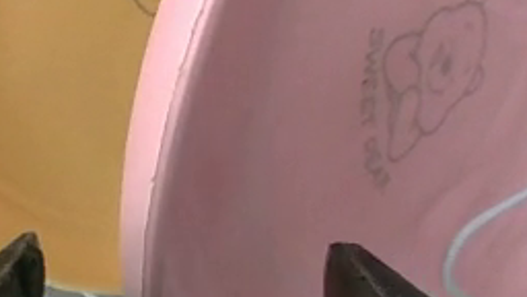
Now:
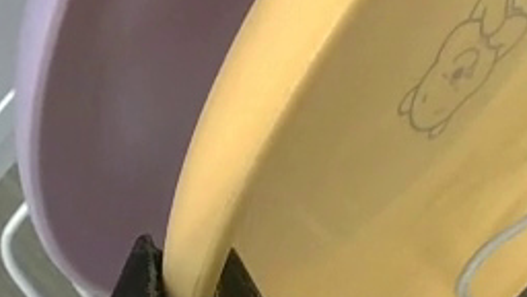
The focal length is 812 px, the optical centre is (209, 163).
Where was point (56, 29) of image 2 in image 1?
out of view
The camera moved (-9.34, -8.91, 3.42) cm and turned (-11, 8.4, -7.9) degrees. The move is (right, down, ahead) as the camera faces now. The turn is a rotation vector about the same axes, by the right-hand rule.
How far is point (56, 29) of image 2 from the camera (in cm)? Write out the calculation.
Match in image 1: out of view, so can't triangulate
Depth by eye: about 13.0 cm
